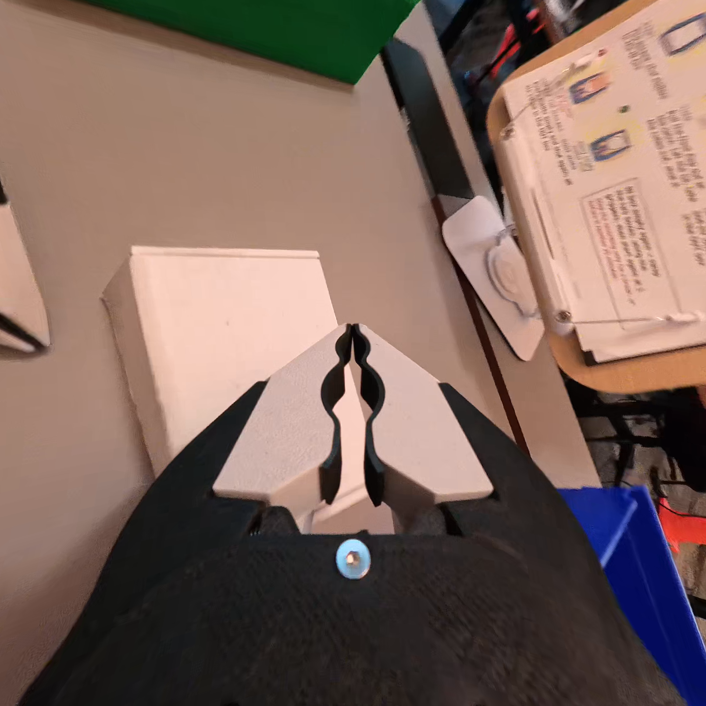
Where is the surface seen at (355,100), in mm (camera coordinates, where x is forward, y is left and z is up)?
(346, -2, 295)

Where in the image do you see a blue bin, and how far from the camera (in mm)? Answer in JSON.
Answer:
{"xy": [626, 573], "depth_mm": 302}

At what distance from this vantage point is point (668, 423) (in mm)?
1553

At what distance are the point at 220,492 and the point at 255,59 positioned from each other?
38.0 cm

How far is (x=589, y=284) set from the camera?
0.884 feet

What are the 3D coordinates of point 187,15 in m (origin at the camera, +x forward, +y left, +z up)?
(0.231, 0.129, 0.263)

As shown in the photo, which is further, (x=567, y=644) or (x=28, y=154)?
(x=28, y=154)

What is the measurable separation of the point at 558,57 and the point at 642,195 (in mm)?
165

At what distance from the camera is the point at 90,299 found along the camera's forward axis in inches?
6.69

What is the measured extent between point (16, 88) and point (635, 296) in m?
0.462

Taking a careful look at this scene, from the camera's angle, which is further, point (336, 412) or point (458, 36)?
point (458, 36)

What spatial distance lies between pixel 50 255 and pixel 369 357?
19.2 centimetres

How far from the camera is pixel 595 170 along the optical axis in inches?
10.63

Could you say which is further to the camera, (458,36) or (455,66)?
(455,66)

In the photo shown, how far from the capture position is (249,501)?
6.2cm

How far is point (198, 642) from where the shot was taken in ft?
0.135

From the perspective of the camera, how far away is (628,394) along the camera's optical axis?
201.5cm

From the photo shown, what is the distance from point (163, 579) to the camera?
0.164 ft
